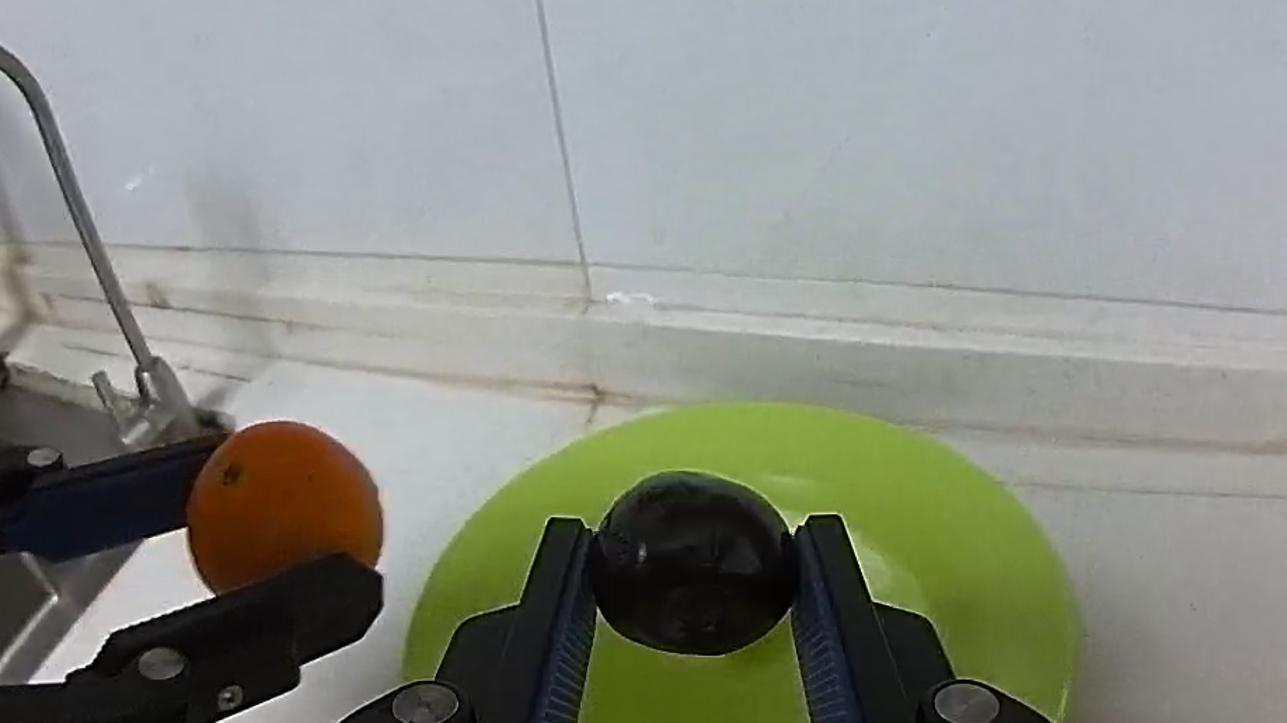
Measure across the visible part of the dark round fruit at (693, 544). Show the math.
True span ~ 2.4 cm
Opposite edges: (693, 474), (693, 653)
Span in pixels = 653 - 474 = 179 px
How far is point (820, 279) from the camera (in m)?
0.354
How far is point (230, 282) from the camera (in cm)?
45.1
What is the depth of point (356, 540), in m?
0.149
